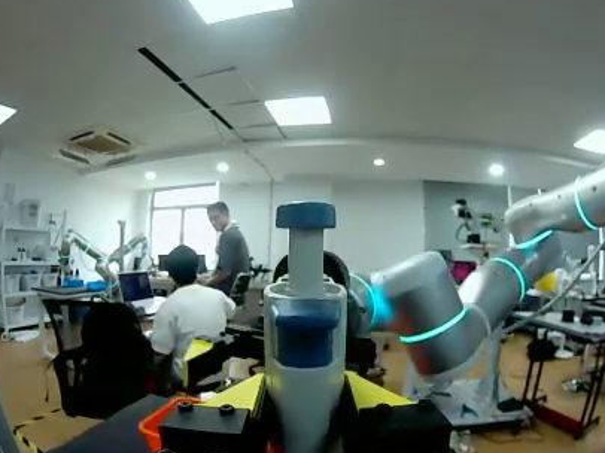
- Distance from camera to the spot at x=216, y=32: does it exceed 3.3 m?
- no
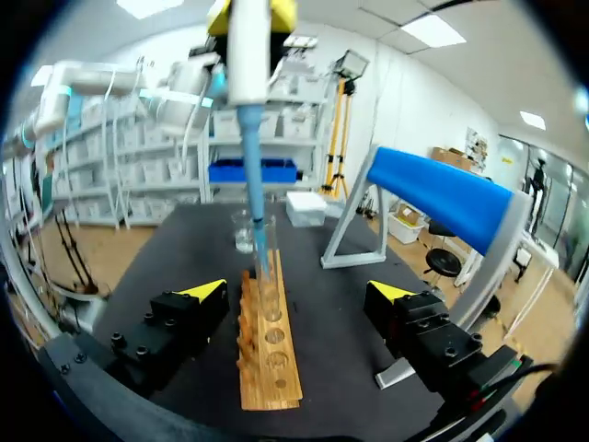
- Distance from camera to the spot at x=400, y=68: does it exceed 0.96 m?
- yes
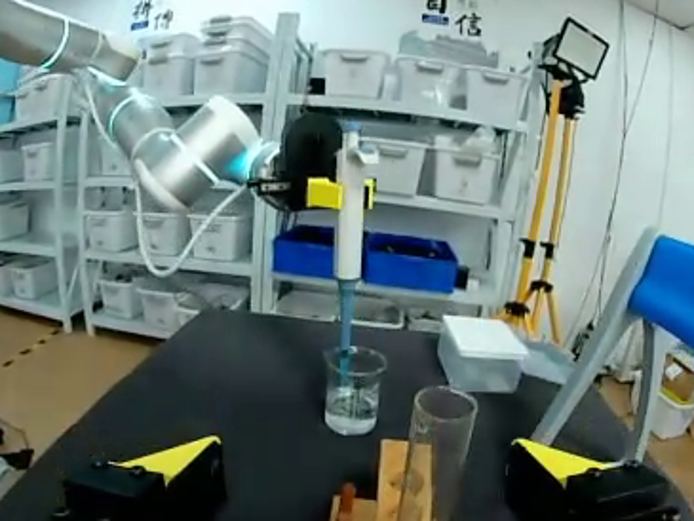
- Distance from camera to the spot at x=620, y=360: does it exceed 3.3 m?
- no
